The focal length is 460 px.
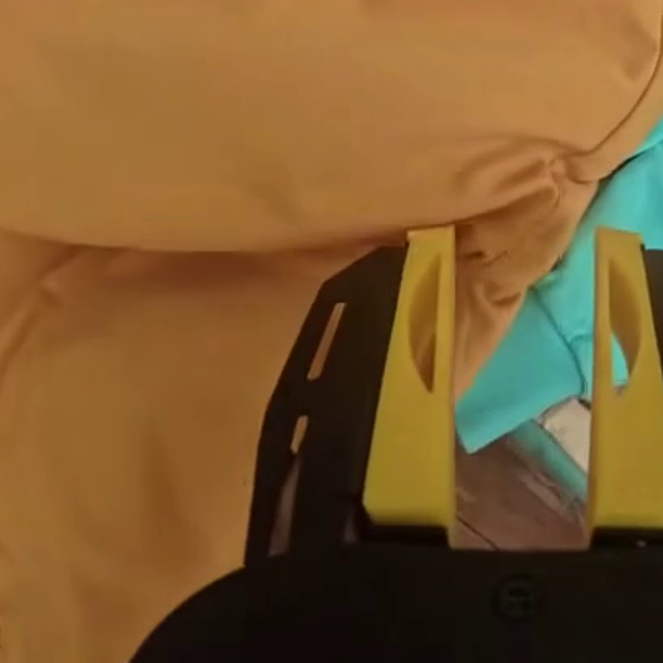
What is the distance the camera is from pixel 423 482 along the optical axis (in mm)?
69

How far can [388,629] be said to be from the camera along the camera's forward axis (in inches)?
1.98

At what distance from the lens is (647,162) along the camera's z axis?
19.6 cm

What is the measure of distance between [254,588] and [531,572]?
35mm

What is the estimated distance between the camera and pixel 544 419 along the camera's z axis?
220mm

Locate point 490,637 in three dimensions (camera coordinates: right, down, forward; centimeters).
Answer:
(1.4, 3.6, 4.6)

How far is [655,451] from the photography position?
0.190 ft

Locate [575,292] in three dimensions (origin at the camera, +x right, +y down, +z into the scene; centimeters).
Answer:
(10.8, -1.5, 18.7)

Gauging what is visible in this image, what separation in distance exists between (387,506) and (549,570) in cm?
2.6

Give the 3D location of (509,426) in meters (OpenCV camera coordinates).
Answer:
(0.083, 0.048, 0.212)

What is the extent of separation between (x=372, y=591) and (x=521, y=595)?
0.059 ft

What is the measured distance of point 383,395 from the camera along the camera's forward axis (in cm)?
8.1

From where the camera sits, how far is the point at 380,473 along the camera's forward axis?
0.072m

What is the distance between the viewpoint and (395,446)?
0.074 m

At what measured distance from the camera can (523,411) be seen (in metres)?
0.208

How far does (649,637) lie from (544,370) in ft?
0.576

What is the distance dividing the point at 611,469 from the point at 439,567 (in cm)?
3.0
